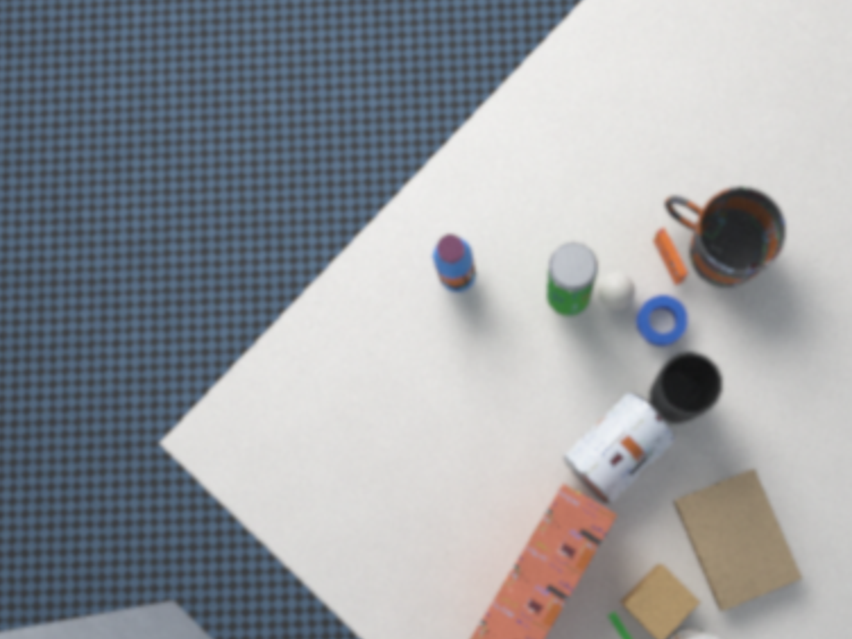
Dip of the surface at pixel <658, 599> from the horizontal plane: 0 degrees
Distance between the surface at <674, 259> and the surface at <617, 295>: 7.6 centimetres
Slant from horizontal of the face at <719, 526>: 0 degrees
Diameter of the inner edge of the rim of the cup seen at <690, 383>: 6.2 centimetres
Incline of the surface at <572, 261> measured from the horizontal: 0 degrees
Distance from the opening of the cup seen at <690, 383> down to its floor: 9.8 centimetres
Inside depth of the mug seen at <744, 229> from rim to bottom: 8.5 centimetres
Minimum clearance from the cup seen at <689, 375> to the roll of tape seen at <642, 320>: 2.8 centimetres
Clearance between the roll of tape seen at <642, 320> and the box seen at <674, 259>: 1.8 centimetres
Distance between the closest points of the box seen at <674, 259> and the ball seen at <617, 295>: 4.7 centimetres
